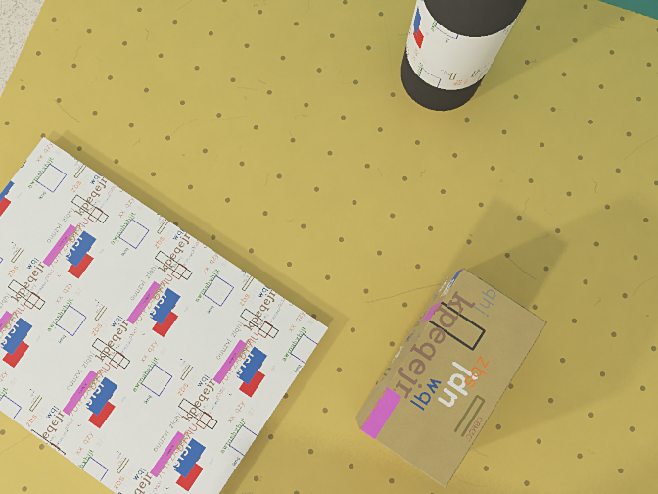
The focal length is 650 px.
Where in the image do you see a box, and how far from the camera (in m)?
[449, 374], 0.383 m

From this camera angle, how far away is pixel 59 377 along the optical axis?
444 millimetres

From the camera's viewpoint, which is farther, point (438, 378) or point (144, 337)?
point (144, 337)

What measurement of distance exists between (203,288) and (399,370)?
153 millimetres

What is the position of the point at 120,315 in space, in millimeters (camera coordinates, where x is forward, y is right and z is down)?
(451, -144, 47)

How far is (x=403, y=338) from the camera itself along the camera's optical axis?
0.456 m

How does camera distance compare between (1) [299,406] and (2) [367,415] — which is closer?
(2) [367,415]

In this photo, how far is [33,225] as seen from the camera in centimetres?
46.1

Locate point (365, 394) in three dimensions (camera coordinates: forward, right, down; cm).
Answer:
(45.0, 2.5, 10.2)

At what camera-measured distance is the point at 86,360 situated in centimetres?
44.6

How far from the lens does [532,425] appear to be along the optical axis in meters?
0.447

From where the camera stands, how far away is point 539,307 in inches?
18.09

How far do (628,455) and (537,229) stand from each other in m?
0.166

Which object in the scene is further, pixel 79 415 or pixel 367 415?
pixel 79 415

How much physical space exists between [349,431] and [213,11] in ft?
1.069

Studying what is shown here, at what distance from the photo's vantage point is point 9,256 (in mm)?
458

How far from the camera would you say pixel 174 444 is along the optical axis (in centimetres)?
43.7

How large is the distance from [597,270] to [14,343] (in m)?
0.411
